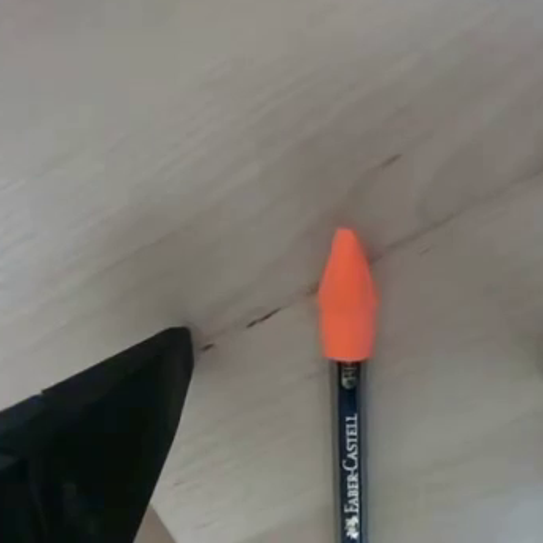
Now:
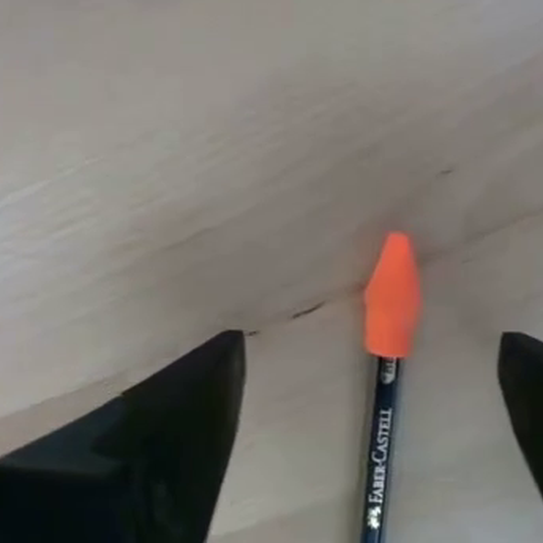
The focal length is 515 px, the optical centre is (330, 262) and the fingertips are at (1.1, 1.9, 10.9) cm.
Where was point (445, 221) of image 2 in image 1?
[398, 211]
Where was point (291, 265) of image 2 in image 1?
[240, 272]
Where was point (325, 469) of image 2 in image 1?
[300, 481]
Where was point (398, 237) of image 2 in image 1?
[345, 234]
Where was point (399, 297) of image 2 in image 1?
[353, 298]
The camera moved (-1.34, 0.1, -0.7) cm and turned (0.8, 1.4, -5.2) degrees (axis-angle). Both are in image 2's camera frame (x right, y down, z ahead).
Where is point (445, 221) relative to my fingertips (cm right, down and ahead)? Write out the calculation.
Same point in image 1: (398, 211)
Lens distortion: small
Without the rotation = (398, 211) rotated by (-0.8, -1.4, 5.2) degrees = (389, 224)
Shift in x = 389 - 445 = -56 px
Pixels from centre = 389 - 330 = 59 px
Depth = (focal length * move right - pixels from centre * move ahead) / shift = (515 * (-1.34) - 59 * (-0.7)) / (-56) = (-690.1 - (-41.3)) / (-56) = -648.8 / (-56) = 11.6 cm
Right of the camera = (x - centre x) * depth / focal length = (445 - 330) * 11.6 / 515 = 2.6 cm
Down from the camera = (y - centre y) * depth / focal length = (221 - 262) * 11.6 / 515 = -0.9 cm
Offset = (right, down, depth) - fingertips = (2.6, -0.9, 11.6) - (1.1, 1.9, 10.9) = (1.5, -2.8, 0.7) cm
Between the fingers? no
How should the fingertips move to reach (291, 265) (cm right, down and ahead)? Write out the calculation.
Same point in image 1: (240, 272)
Lens distortion: small
Without the rotation = (240, 272) rotated by (-0.8, -1.4, 5.2) degrees = (226, 270)
Shift in x = 226 - 291 = -65 px
Pixels from centre = 226 - 330 = -104 px
Depth = (focal length * move right - pixels from centre * move ahead) / shift = (515 * (-1.34) - (-104) * (-0.7)) / (-65) = (-690.1 - 72.8) / (-65) = -762.9 / (-65) = 11.7 cm
Right of the camera = (x - centre x) * depth / focal length = (291 - 330) * 11.7 / 515 = -0.9 cm
Down from the camera = (y - centre y) * depth / focal length = (265 - 262) * 11.7 / 515 = 0.1 cm
Offset = (right, down, depth) - fingertips = (-0.9, 0.1, 11.7) - (1.1, 1.9, 10.9) = (-2.0, -1.8, 0.8) cm
Between the fingers? maybe
